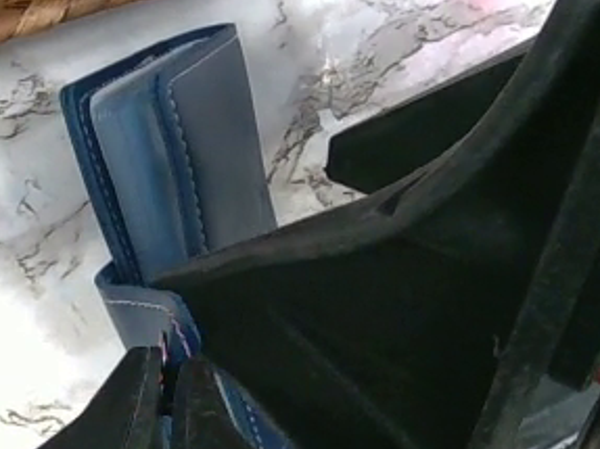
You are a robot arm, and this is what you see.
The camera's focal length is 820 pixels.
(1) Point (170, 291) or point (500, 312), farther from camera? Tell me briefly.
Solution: point (170, 291)
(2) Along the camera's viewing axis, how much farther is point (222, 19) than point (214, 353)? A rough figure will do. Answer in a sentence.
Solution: I'd say 0.08 metres.
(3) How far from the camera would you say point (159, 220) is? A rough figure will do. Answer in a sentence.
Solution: It's about 0.17 metres away.
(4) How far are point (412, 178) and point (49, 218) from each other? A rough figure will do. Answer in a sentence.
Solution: That's roughly 0.14 metres.
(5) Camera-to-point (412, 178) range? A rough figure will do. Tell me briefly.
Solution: About 0.12 metres from the camera.
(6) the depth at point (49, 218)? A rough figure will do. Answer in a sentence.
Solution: It's 0.23 metres away.
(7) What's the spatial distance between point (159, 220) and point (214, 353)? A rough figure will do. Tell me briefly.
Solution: 0.03 metres or so.
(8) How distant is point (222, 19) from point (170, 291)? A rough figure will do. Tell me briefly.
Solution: About 0.11 metres.
